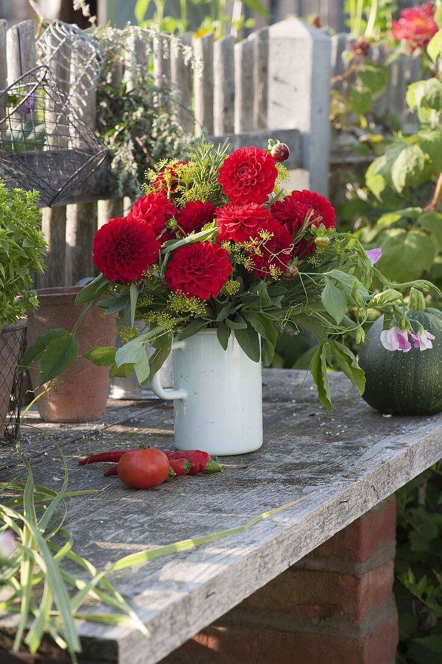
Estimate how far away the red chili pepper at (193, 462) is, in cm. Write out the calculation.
Edges: (165, 452), (221, 471)
True size: about 7.9 cm
Size in the image = sqrt((221 - 165)^2 + (471 - 452)^2) = 59 px
Focal length: about 1850 px
Depth = focal length * true size / size in the image = 1850 * 7.9 / 59 = 247.7 cm
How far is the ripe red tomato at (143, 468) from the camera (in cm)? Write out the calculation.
Edges: (117, 468), (169, 468)
True size: about 6.8 cm
Size in the image = 169 - 117 = 52 px
Depth = focal length * true size / size in the image = 1850 * 6.8 / 52 = 241.9 cm
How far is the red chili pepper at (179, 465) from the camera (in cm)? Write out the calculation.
Edges: (169, 465), (193, 465)
True size: about 3.1 cm
Size in the image = 193 - 169 = 24 px
Depth = focal length * true size / size in the image = 1850 * 3.1 / 24 = 239.0 cm
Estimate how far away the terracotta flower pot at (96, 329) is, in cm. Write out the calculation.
Edges: (71, 286), (71, 423)
True size: about 20.2 cm
Size in the image = 423 - 286 = 137 px
Depth = focal length * true size / size in the image = 1850 * 20.2 / 137 = 272.8 cm
